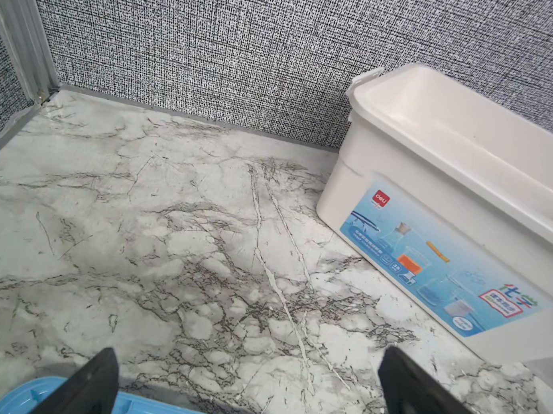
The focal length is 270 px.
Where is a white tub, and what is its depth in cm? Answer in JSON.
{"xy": [435, 213], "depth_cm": 26.9}
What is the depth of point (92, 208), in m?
0.33
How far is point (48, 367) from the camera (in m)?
0.22
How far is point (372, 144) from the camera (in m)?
0.28
